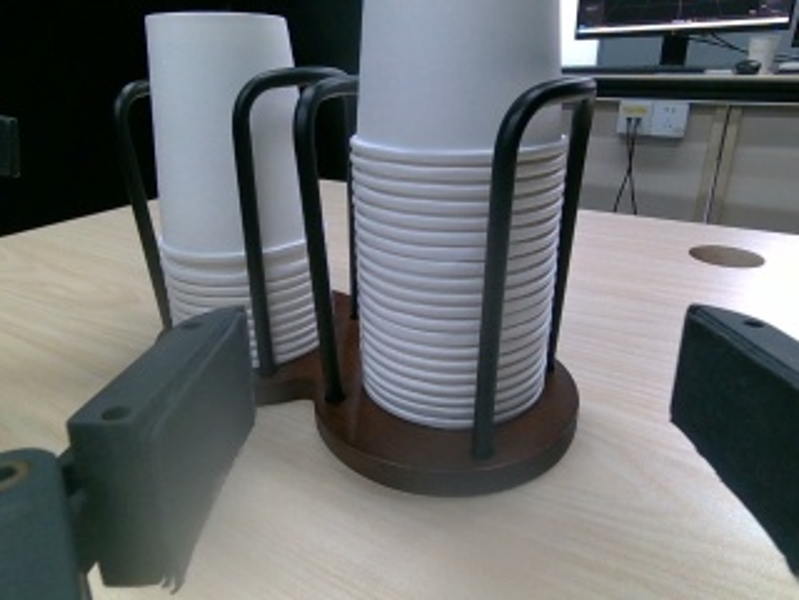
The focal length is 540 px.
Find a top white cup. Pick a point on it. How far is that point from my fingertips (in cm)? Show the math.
Where the fingertips would meet: pixel (459, 330), depth: about 11.2 cm
Top white cup: pixel (455, 56), depth: about 15.1 cm
Ahead = object depth - fingertip depth = 15.1 - 11.2 = 3.9 cm
Right of the fingertips: about 0.2 cm
Down from the fingertips: about -7.4 cm
Distance = sqrt(ahead^2 + right^2 + down^2) = sqrt(3.9^2 + 0.2^2 + (-7.4)^2) = 8.4 cm
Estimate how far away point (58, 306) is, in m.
0.334
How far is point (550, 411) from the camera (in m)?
0.204
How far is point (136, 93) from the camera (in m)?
0.229
